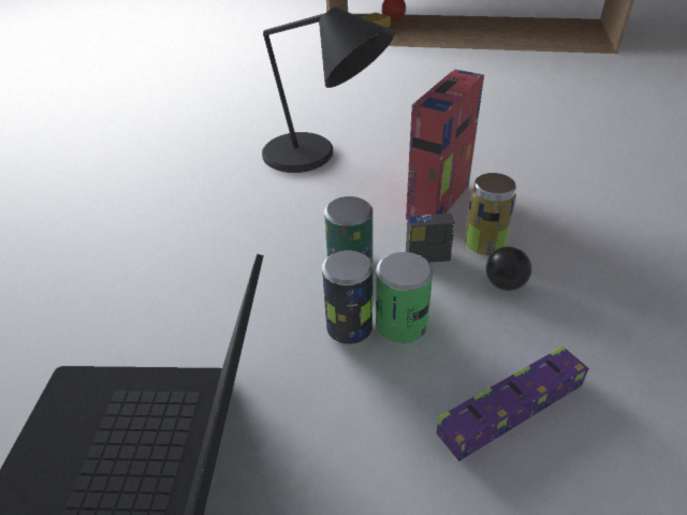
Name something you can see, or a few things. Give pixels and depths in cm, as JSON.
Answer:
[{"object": "ball", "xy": [508, 268], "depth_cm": 78.1}, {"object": "box", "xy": [430, 236], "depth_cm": 84.3}, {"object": "can", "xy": [348, 296], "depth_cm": 68.8}]

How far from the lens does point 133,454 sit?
24.52 inches

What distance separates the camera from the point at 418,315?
28.27 inches

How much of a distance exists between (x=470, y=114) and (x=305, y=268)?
38.1cm

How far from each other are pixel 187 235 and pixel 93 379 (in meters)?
0.323

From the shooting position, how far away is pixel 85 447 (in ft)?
2.072

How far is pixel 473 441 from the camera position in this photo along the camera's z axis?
0.605m

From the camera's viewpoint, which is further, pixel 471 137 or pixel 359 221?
pixel 471 137

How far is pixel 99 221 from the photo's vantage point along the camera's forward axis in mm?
997

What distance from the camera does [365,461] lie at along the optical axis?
62.0 cm

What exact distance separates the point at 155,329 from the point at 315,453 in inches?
12.33

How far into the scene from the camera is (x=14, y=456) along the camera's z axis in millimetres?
626

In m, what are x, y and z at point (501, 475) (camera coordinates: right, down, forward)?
(0.177, 0.243, 0.603)

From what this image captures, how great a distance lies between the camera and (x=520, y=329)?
764 millimetres

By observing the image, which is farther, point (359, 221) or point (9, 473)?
point (359, 221)

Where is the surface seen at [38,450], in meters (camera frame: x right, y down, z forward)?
(-0.359, 0.226, 0.631)

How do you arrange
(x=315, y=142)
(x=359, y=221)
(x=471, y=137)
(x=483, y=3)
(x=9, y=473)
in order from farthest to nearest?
(x=483, y=3)
(x=315, y=142)
(x=471, y=137)
(x=359, y=221)
(x=9, y=473)

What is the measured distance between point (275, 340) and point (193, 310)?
0.144m
